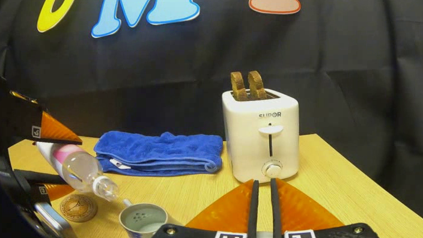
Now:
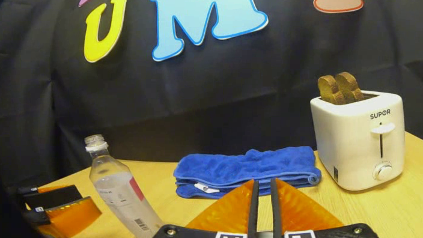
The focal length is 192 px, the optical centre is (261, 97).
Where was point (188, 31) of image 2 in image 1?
[127, 13]
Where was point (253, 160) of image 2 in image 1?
[165, 143]
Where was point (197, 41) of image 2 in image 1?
[132, 24]
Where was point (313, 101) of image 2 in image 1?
[224, 94]
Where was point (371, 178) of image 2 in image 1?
[261, 174]
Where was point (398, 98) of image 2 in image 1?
[295, 102]
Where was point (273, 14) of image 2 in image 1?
[207, 6]
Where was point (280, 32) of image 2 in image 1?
[210, 25]
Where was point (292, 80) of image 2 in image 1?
[210, 71]
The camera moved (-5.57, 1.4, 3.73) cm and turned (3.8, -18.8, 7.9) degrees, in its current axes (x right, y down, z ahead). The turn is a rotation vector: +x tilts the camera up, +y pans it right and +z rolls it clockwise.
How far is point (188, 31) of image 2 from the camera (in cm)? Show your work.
Match in image 1: (127, 13)
Lens distortion: too large to triangulate
Depth by eye ≈ 48.5 cm
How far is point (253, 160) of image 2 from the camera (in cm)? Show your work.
Match in image 1: (165, 143)
Lens distortion: too large to triangulate
Depth by eye ≈ 43.7 cm
